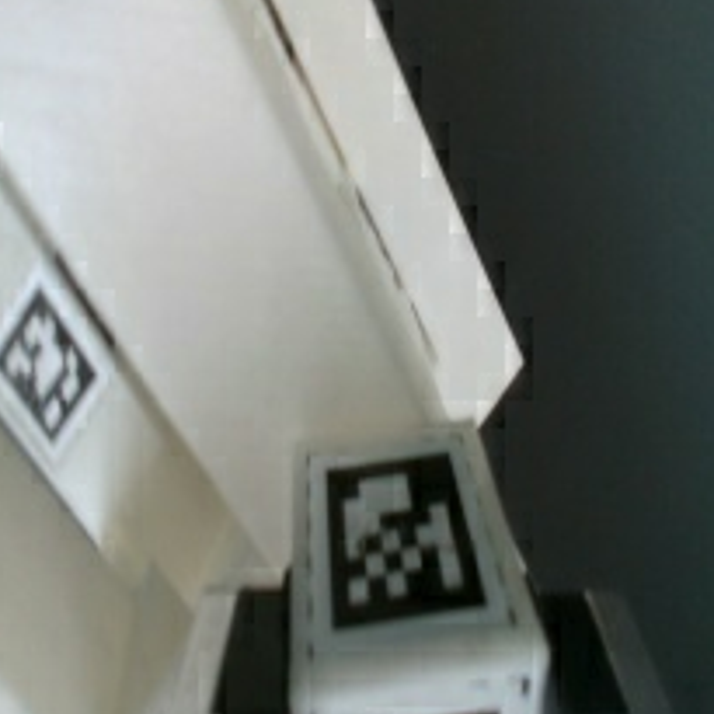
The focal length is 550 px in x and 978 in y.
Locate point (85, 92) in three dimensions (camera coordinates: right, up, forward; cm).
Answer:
(-3.8, 2.1, 7.8)

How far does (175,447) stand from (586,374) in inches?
5.98

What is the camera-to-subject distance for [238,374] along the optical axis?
3.57 inches

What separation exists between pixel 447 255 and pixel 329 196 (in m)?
0.080

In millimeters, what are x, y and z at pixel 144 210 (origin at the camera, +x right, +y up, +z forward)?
(-31, 12, 82)

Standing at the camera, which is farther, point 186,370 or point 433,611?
point 186,370

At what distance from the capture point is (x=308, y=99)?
15.3 centimetres

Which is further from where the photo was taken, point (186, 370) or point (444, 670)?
point (186, 370)

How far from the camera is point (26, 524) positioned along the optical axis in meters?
0.114

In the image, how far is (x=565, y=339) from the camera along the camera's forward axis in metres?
0.209

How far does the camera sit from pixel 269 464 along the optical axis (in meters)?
0.095

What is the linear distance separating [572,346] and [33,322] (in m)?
0.181

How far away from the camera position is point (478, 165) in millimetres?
191

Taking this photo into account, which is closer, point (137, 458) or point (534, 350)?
point (137, 458)

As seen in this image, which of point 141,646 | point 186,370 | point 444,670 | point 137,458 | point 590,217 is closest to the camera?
point 444,670

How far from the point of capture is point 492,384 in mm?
181

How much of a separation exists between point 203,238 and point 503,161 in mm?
134

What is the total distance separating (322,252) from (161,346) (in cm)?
2.7

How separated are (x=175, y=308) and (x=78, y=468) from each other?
10.0 cm

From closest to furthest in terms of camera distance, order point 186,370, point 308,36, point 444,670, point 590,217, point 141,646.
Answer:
point 444,670 → point 186,370 → point 141,646 → point 308,36 → point 590,217

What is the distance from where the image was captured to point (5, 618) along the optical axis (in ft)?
0.337

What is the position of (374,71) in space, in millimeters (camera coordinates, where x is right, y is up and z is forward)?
(5, 45, 153)

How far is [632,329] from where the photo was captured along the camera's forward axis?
0.692 feet
